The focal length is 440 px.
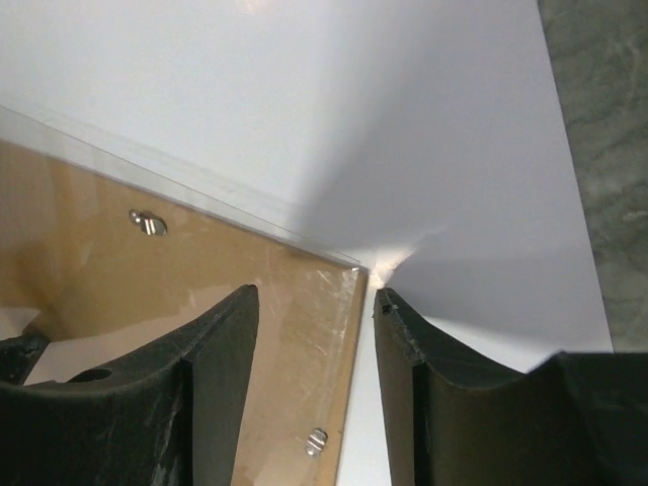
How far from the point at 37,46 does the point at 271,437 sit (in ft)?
0.686

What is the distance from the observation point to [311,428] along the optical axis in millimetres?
205

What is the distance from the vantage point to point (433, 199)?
0.128 m

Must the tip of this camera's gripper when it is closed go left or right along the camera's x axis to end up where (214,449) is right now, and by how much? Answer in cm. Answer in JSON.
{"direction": "left", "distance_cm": 2.2}

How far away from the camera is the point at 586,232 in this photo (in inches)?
4.36

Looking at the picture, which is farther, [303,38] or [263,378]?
[263,378]

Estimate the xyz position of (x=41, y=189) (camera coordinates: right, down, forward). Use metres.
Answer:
(-0.149, -0.028, 0.233)

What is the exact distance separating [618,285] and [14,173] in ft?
0.918

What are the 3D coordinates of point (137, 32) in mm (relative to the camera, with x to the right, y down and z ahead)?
(-66, -75, 156)

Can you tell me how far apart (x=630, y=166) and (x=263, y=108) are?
0.104 metres

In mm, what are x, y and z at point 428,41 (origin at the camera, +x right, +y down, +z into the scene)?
(27, -51, 110)

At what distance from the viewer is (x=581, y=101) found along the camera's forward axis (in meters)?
0.099

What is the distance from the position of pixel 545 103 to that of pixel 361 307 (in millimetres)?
88

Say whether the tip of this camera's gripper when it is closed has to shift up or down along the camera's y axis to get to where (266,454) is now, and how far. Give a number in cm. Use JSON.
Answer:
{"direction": "down", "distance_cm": 9.5}

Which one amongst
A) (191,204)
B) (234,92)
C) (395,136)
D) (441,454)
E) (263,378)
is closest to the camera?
(441,454)

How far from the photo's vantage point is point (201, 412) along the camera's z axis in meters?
0.088

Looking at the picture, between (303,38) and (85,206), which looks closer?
(303,38)

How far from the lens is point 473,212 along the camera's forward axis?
0.404ft

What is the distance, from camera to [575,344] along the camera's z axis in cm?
12.5

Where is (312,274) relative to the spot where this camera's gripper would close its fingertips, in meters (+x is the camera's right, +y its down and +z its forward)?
(-0.002, -0.006, 0.014)

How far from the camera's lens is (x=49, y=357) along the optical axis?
1.082ft

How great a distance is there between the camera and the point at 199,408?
87 mm

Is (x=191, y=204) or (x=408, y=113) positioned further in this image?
(x=191, y=204)

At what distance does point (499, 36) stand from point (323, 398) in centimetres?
15.3

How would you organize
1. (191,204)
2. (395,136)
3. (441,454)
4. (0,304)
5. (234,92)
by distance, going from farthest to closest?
1. (0,304)
2. (191,204)
3. (234,92)
4. (395,136)
5. (441,454)

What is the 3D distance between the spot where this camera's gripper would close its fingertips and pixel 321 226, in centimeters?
2.4

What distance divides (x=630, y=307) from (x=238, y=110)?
0.131 metres
